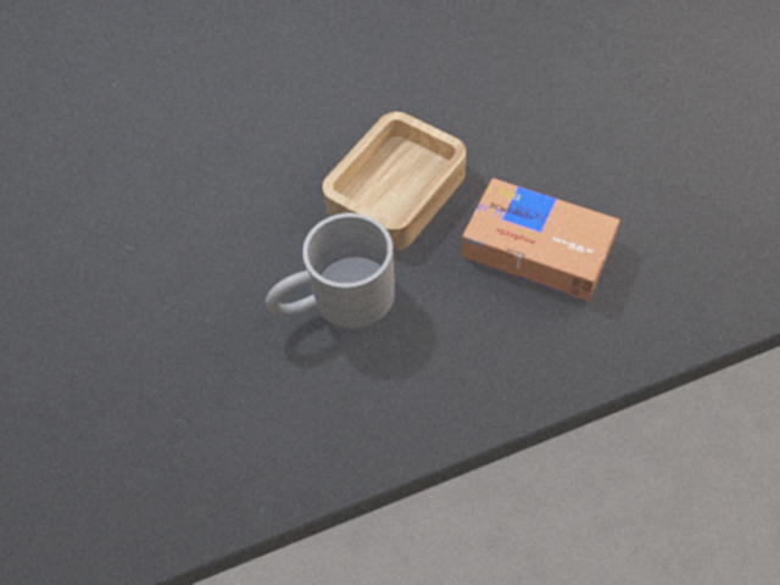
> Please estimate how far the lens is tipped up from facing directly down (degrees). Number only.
32
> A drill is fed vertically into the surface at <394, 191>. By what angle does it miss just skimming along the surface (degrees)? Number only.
90
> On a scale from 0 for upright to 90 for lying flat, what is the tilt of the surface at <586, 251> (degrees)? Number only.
90
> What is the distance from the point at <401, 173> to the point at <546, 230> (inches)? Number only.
6
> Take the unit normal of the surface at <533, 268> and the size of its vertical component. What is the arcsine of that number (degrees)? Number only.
0
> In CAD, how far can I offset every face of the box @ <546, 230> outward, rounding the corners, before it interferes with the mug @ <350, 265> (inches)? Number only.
3
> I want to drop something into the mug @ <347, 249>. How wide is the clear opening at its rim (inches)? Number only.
3
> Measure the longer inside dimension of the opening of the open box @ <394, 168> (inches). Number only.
4
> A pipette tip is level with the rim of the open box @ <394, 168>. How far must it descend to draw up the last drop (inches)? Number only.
1
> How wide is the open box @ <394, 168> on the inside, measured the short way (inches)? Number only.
3
